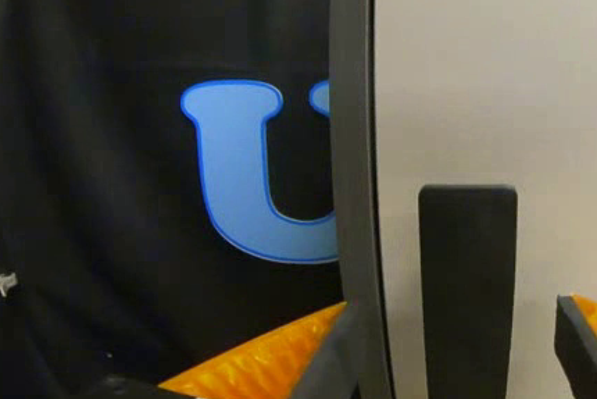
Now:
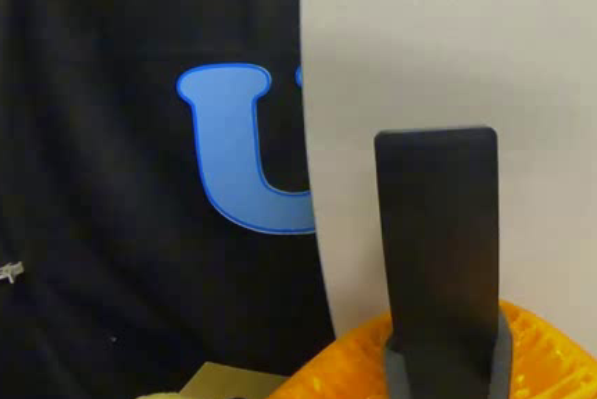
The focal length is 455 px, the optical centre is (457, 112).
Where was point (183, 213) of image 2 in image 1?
[183, 235]
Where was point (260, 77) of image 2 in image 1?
[270, 96]
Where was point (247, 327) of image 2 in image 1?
hidden
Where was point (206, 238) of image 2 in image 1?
[205, 261]
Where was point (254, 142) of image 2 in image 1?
[262, 166]
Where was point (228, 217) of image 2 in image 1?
[232, 242]
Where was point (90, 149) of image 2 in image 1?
[88, 163]
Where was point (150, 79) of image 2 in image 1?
[153, 93]
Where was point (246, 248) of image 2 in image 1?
[244, 274]
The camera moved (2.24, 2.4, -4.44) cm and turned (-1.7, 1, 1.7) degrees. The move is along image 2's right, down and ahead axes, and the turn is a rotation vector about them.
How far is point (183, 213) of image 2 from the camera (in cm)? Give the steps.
In image 1: (183, 235)
Lens distortion: too large to triangulate
Depth ~ 64.1 cm
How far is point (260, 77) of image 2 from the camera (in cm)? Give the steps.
In image 1: (270, 96)
Lens distortion: too large to triangulate
Depth ~ 64.4 cm
